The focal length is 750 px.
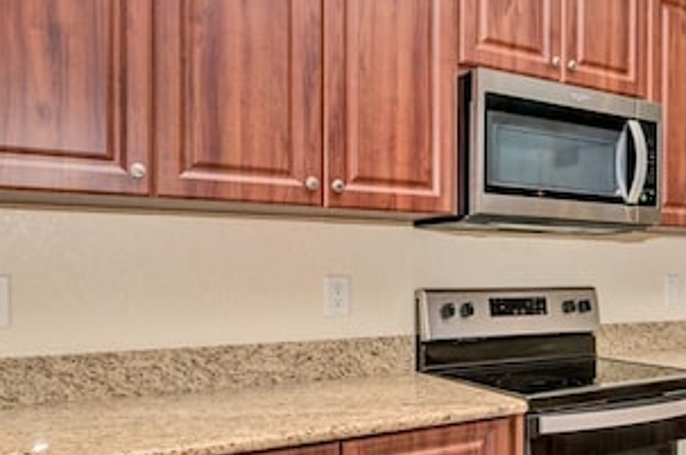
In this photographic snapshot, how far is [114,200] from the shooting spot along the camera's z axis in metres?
1.93

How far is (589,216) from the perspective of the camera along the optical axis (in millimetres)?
2253

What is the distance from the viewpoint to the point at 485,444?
1758 millimetres

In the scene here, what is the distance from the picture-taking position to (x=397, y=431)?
5.44 feet

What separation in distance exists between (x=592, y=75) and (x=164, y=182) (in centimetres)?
135

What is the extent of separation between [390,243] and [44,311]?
0.97m

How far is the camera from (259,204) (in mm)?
1939

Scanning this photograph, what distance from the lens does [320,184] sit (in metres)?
1.97

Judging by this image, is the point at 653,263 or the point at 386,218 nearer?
the point at 386,218

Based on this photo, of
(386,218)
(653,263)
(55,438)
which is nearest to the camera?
(55,438)

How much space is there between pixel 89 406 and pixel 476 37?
142 cm

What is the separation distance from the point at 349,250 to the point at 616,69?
1.06 m

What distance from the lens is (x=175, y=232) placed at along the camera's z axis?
2151 mm

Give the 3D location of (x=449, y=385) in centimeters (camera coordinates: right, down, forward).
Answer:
(30, 45, 206)

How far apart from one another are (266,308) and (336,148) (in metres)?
0.54

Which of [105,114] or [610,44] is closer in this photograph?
[105,114]

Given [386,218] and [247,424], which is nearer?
[247,424]

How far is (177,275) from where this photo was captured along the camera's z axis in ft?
7.02

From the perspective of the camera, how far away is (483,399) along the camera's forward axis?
182cm

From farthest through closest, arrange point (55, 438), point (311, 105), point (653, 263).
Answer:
point (653, 263) → point (311, 105) → point (55, 438)

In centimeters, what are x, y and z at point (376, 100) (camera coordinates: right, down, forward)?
(10, -33, 204)

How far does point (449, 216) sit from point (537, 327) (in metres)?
0.65

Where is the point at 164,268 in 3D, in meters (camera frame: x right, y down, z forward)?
(-0.46, 0.12, 2.13)
